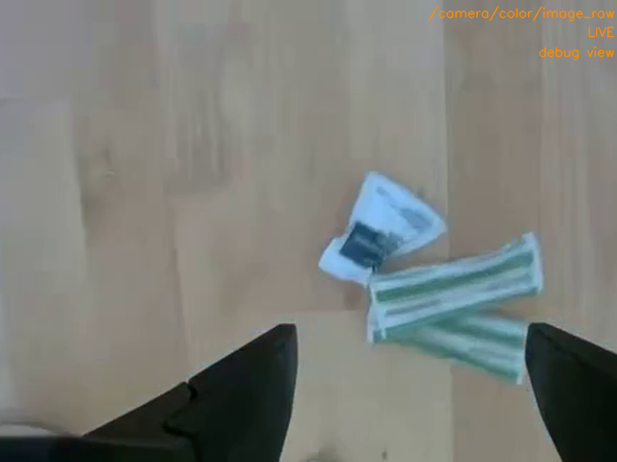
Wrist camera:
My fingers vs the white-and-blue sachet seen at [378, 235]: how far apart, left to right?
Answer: 0.5cm left
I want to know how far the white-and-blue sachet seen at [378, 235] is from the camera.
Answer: ~22.7cm
